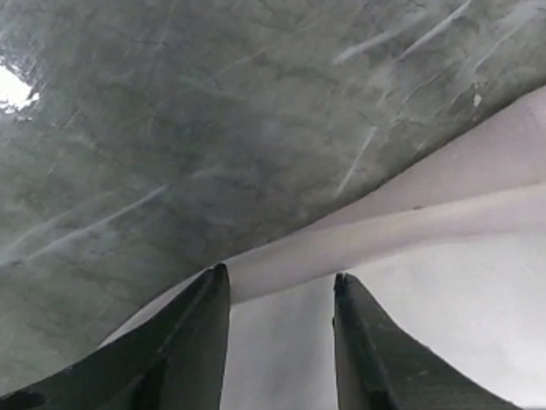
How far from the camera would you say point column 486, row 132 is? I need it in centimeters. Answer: 15.8 cm
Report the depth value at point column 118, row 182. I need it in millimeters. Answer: 148 mm
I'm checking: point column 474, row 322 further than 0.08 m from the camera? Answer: yep
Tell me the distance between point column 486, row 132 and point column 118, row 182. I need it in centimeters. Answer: 9.0 cm
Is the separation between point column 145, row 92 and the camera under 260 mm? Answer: yep
